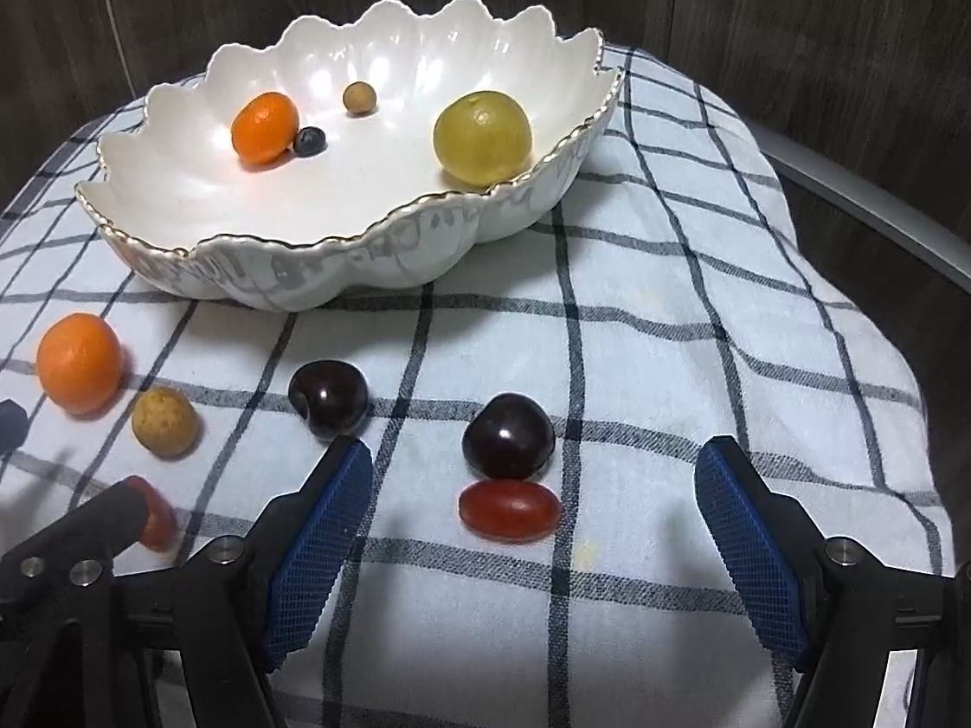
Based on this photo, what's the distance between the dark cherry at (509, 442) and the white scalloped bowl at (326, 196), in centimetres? 18.1 cm
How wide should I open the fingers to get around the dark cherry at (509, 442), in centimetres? 2.7 cm
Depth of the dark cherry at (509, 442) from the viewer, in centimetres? 15.1 cm
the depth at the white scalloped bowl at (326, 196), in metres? 0.266 m
